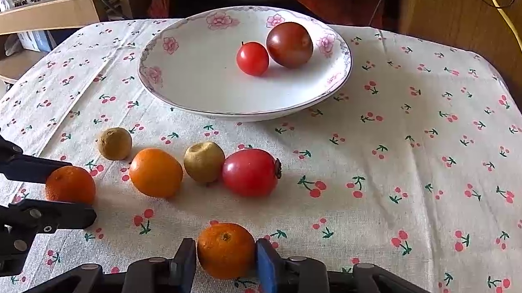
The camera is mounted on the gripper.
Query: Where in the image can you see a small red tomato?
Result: 252,58
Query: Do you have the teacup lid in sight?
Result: no
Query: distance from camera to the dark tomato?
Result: 24.1 cm
